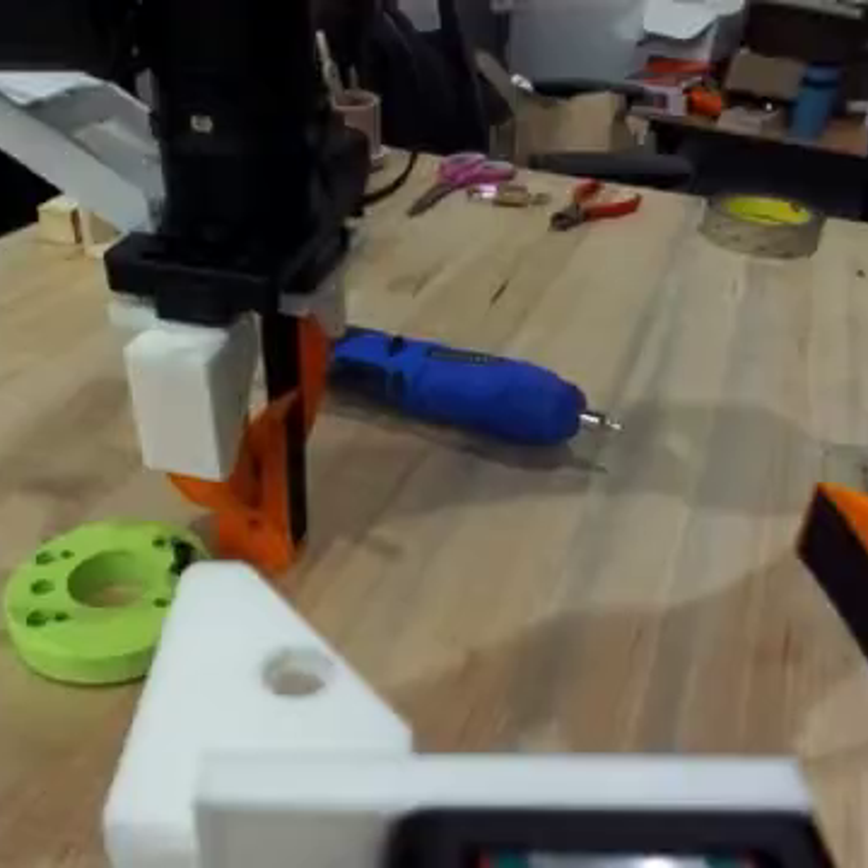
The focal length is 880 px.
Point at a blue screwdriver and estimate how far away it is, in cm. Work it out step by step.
Position in the image: (495, 396)
Edge pixels: (466, 428), (484, 355)
Size in the image = sqrt((484 - 466)^2 + (428 - 355)^2) = 75 px
Actual size: about 4.3 cm
Depth = focal length * actual size / size in the image = 880 * 4.3 / 75 = 50.5 cm
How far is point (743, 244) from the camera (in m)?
0.792
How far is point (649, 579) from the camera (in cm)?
42.1
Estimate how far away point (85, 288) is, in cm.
67.2
